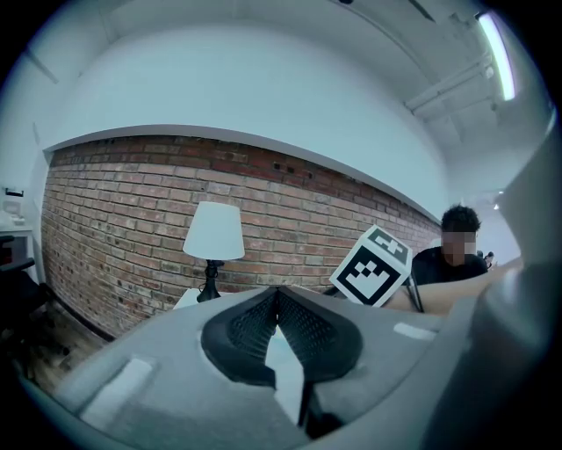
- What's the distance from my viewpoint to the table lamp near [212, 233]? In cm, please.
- Depth: 36.9 centimeters.
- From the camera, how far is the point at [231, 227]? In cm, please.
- About 40.8 centimeters from the camera.
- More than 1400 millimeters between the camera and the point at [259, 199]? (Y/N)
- N.
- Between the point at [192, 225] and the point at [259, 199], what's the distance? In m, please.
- Somewhere around 0.341 meters.
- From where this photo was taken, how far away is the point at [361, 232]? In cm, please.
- Looks like 80.8 centimeters.
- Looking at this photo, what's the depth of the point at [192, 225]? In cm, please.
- Approximately 37.6 centimeters.
